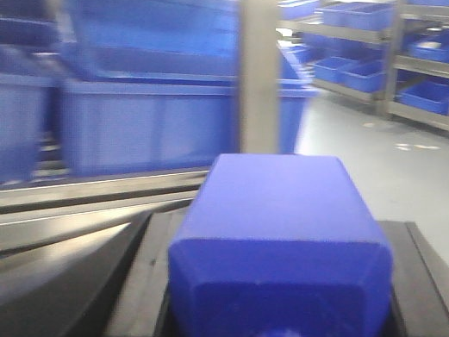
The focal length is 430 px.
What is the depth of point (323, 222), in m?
0.083
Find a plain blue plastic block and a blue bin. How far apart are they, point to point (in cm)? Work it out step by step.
Plain blue plastic block: at (280, 265), depth ~ 7.4 cm
Blue bin: at (26, 86), depth ~ 60.9 cm
Gap across the image ~ 35.9 cm
Depth gap = 60.9 - 7.4 = 53.5 cm
Distance = sqrt(gap across the image**2 + depth gap**2) = sqrt(35.9**2 + 53.5**2) = 64.4 cm
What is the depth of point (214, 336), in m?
0.076
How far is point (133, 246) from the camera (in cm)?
9.3
